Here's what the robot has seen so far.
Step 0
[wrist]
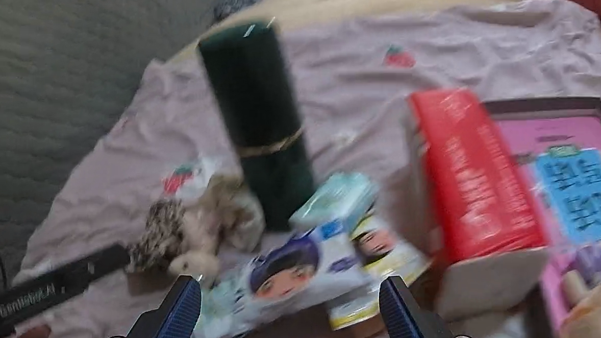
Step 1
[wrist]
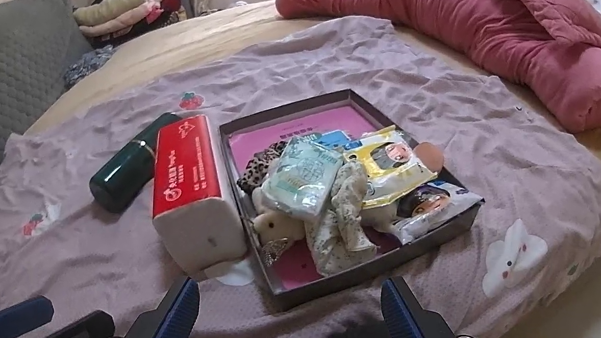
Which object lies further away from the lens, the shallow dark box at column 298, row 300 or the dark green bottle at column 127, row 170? the dark green bottle
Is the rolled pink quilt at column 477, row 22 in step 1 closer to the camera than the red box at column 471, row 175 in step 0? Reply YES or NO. NO
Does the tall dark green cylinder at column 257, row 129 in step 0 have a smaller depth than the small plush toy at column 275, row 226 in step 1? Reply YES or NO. YES
